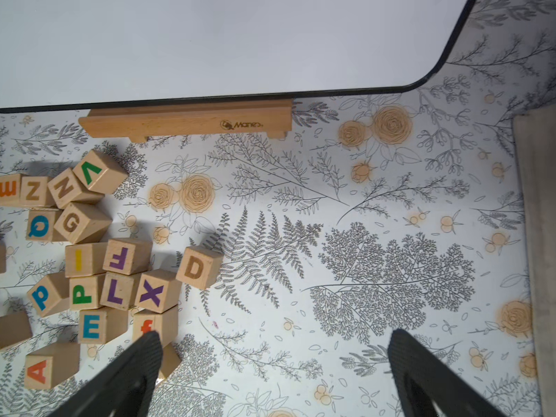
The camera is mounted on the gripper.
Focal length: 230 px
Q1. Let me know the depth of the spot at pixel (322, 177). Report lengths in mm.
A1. 245 mm

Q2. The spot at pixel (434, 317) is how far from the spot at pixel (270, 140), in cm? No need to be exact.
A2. 23 cm

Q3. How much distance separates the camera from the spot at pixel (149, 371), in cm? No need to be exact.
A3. 9 cm

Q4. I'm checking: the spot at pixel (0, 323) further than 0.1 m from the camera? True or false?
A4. True

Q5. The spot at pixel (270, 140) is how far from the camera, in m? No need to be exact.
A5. 0.25 m

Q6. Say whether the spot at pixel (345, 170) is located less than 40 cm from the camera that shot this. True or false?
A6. True

